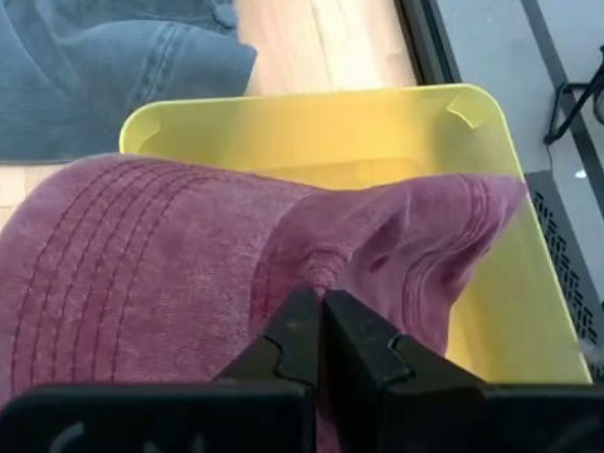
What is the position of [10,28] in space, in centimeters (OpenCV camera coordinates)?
(-17.9, -12.2, 23.8)

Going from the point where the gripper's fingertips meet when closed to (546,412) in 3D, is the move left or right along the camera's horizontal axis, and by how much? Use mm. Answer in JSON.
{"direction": "right", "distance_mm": 18}

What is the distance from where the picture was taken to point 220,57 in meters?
0.215

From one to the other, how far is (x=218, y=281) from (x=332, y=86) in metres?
0.205

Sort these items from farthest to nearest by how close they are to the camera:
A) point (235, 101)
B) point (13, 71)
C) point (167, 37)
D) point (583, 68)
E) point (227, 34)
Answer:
point (583, 68) → point (227, 34) → point (13, 71) → point (167, 37) → point (235, 101)

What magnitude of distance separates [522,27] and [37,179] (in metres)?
1.854

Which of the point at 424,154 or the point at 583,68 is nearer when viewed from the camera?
the point at 424,154

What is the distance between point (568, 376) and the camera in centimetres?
19.1

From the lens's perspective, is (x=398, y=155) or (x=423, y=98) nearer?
(x=423, y=98)

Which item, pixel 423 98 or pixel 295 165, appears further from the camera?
pixel 295 165

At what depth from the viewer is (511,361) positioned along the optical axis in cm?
21.5

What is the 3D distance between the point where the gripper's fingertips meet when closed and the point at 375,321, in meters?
0.029

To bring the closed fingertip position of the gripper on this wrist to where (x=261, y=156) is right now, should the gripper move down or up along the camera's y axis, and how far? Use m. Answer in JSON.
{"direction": "up", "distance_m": 0.059}

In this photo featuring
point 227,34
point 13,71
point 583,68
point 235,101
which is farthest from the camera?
point 583,68

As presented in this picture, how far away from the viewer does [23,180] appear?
0.218 metres

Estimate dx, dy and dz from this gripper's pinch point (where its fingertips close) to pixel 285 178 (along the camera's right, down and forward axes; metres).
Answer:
(-0.015, -0.049, 0.144)

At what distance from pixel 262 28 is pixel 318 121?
11.7 centimetres

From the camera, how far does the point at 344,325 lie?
81 millimetres

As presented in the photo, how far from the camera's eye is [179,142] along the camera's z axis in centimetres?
20.4

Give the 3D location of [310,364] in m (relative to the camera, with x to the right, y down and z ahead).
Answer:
(0.001, 0.022, 0.064)

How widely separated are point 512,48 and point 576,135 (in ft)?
1.289

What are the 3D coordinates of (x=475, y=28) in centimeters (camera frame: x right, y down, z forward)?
(64.0, -73.6, 154.6)

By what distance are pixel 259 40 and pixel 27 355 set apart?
24.5 cm

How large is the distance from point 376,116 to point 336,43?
107mm

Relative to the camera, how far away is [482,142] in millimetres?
224

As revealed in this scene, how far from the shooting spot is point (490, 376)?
22.8 centimetres

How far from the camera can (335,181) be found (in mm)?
260
